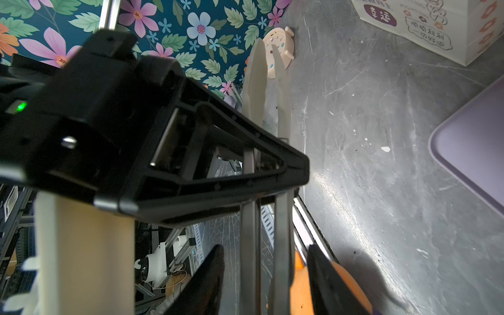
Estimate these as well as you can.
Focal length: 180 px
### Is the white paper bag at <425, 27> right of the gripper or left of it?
Right

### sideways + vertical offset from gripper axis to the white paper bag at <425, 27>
Right by 9.0 inches, up by 4.8 inches

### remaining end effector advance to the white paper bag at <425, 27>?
Roughly 9.1 inches

